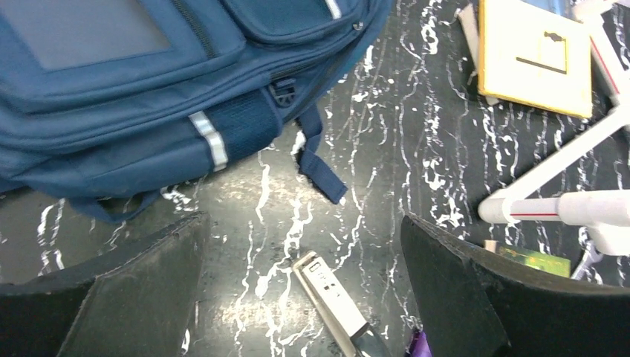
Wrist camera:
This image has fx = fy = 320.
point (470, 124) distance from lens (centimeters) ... 45
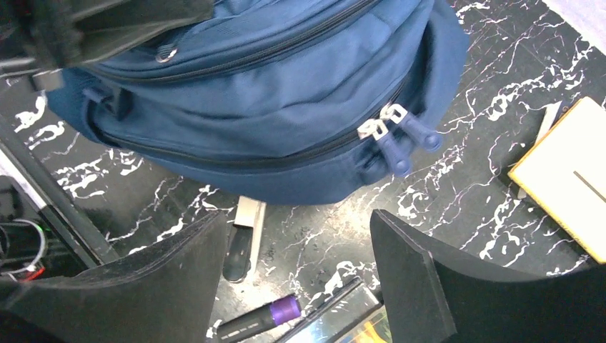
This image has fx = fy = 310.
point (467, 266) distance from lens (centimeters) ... 8
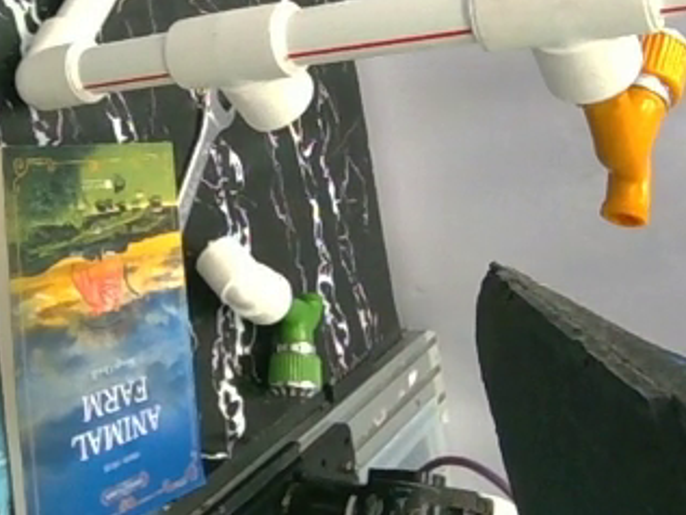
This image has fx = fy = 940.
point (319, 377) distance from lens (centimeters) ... 70
